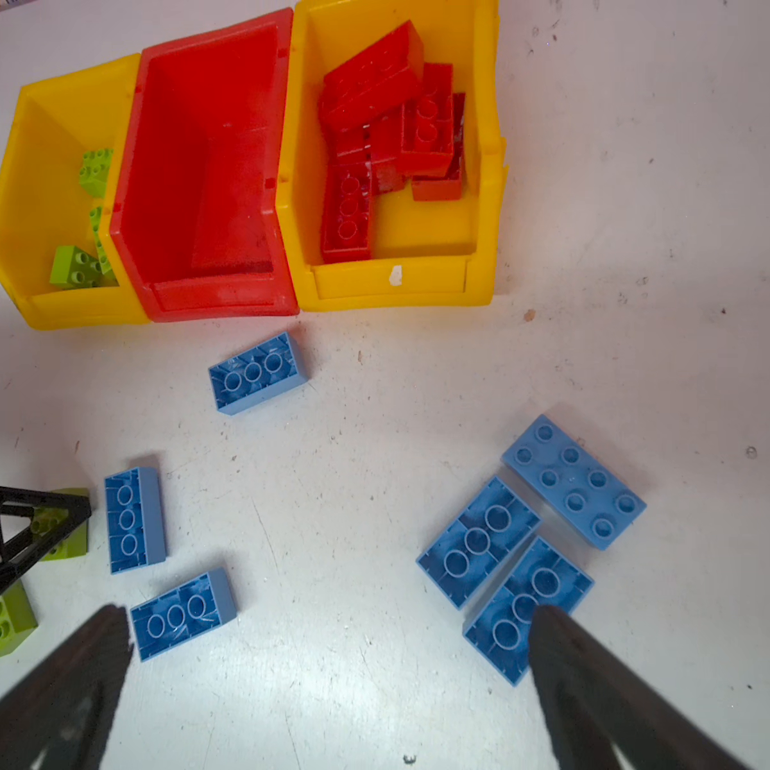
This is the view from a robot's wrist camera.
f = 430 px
<question>If this photo were rotated 180 degrees, would the green brick at (3, 624) end up to the right or left of the blue brick at (585, 493)?</question>
<answer>right</answer>
<question>Which side edge of the image is the blue brick at (585, 493) not nearer to than the green brick at (3, 624), right or left?</question>
<answer>left</answer>
